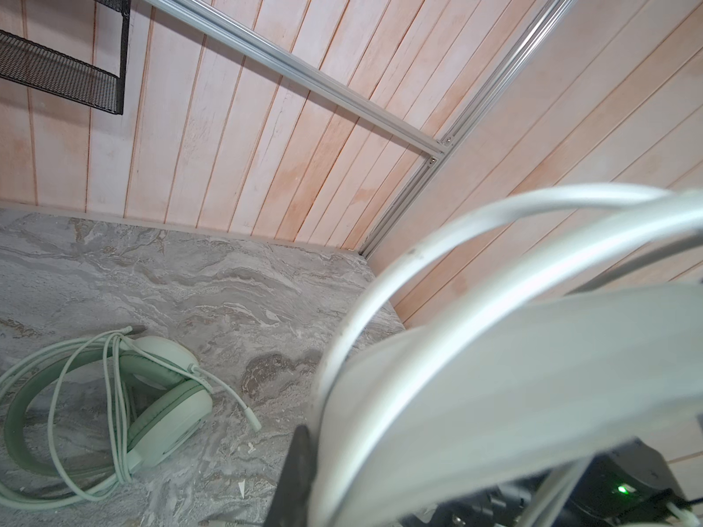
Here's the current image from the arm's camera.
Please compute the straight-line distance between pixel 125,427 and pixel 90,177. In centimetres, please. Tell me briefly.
~44.9 centimeters
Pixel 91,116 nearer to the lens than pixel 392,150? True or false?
True
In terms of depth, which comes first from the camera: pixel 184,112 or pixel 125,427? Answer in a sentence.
Pixel 125,427 is closer to the camera.
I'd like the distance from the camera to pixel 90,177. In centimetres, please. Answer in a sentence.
I'd estimate 50.0 centimeters.
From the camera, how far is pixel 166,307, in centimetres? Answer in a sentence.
I'd say 48.6 centimeters.
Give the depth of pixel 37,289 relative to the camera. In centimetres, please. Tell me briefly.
Approximately 38.4 centimeters.
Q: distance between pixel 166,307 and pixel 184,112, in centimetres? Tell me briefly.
Roughly 33.4 centimeters.
